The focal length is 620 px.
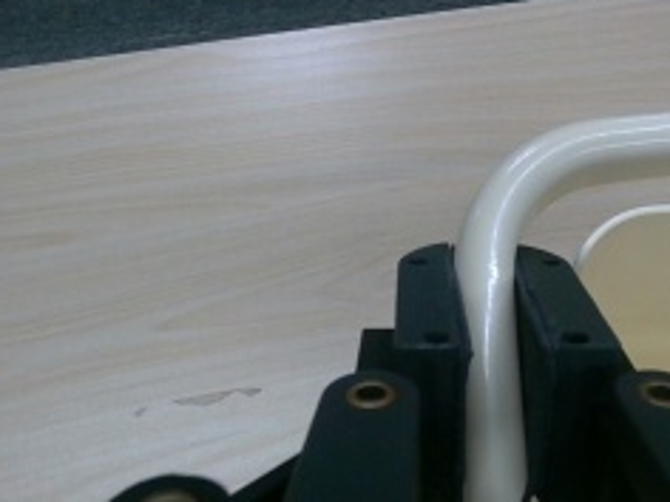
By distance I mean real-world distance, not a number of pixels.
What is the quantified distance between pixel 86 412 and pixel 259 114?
168mm

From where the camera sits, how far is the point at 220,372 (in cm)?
27.6

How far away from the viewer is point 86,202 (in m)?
0.32

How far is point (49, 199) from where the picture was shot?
1.059ft

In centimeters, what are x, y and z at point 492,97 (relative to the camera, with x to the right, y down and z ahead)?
(8.9, -8.7, 33.9)

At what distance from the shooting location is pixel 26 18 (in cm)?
129.7

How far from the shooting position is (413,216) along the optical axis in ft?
1.00

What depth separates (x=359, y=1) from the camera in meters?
1.29

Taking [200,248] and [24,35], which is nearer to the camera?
[200,248]

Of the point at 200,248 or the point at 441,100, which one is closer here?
the point at 200,248

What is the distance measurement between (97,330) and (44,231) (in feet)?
0.20

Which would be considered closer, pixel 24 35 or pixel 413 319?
pixel 413 319

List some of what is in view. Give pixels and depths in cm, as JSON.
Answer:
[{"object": "white handle", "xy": [620, 137], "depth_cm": 9.2}]

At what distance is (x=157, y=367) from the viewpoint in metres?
0.28

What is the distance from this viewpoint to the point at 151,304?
29.4cm

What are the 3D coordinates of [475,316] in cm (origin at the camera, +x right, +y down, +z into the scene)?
(2.0, 0.9, 8.7)

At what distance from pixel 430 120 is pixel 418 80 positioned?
2.9cm

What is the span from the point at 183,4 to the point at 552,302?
1.36 metres
